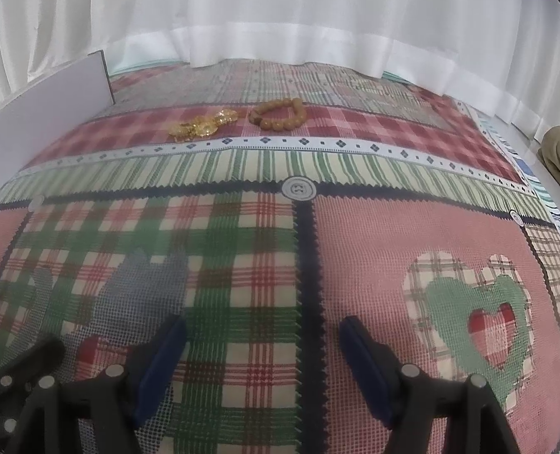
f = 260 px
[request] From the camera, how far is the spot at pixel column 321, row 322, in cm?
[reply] About 11 cm.
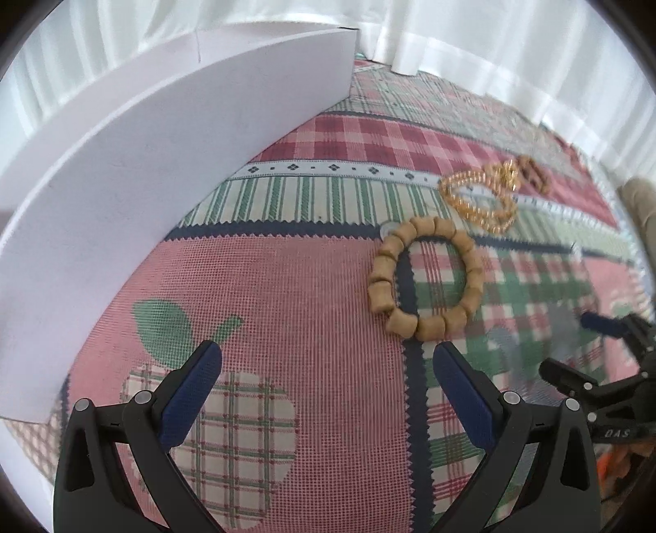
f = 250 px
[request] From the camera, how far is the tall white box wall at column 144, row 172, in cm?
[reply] About 11 cm.
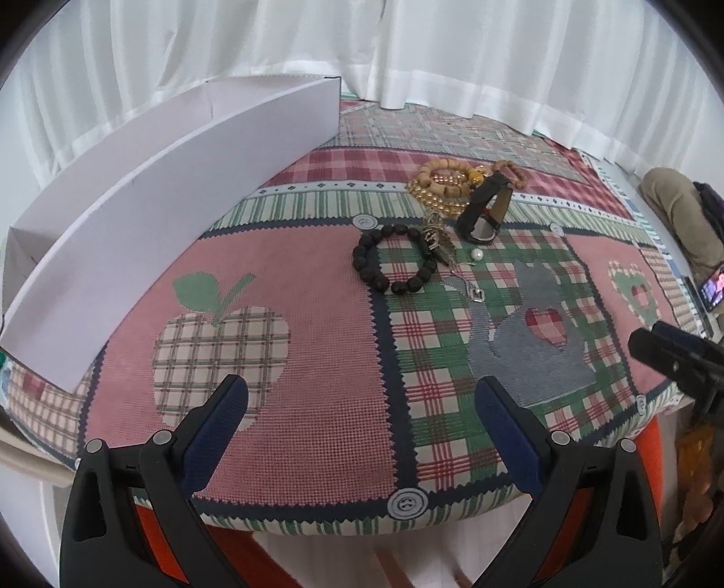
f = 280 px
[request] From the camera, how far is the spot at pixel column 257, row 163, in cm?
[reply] About 26 cm.
